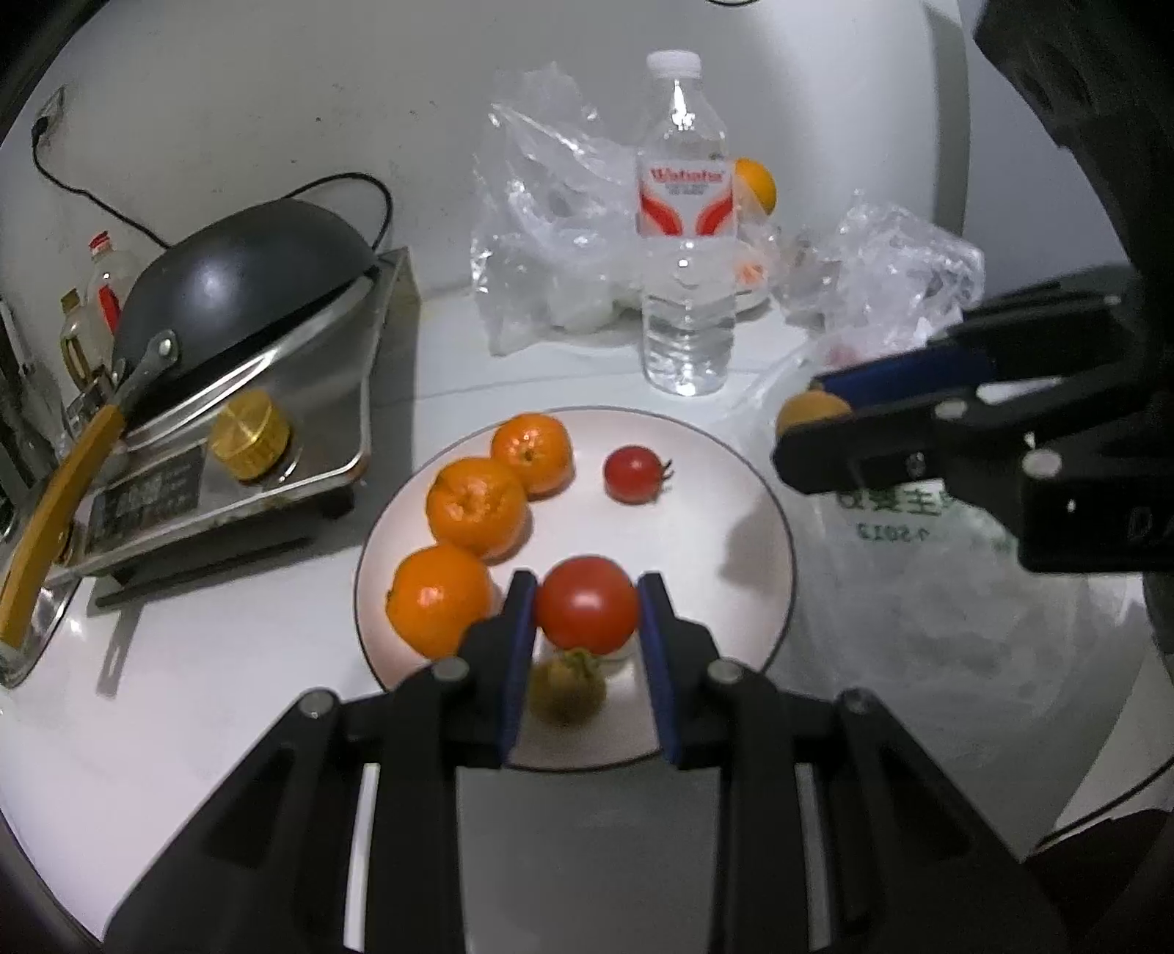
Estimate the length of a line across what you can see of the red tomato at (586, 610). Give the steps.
Physical size ≈ 2.5 cm
Edge pixels: (583, 648), (591, 555)
Size in the image = √((591 - 583)² + (648 - 555)²) = 93 px
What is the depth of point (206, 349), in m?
0.223
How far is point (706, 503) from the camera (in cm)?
20.4
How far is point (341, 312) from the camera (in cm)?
27.3
